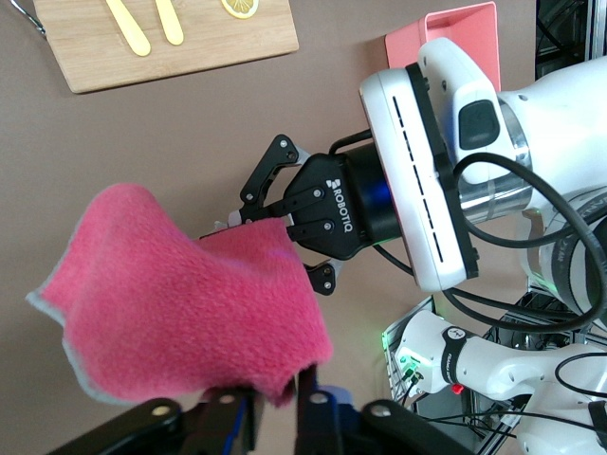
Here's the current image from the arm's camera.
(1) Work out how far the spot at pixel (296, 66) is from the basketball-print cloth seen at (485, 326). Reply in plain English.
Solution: I can't spot any basketball-print cloth.
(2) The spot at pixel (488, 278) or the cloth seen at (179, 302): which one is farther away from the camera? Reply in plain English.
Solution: The spot at pixel (488, 278) is deeper.
